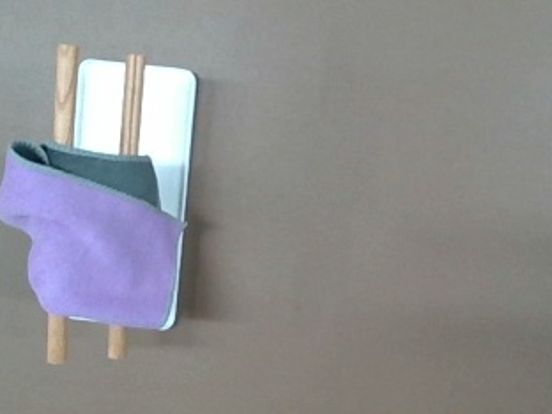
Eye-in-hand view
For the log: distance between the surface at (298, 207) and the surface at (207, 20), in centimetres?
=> around 19 centimetres
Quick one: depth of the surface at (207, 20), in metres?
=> around 0.62 metres
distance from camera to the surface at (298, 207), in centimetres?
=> around 63 centimetres
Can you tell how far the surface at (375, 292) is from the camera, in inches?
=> around 25 inches
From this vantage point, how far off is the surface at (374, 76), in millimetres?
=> around 613 millimetres
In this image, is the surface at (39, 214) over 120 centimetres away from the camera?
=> no
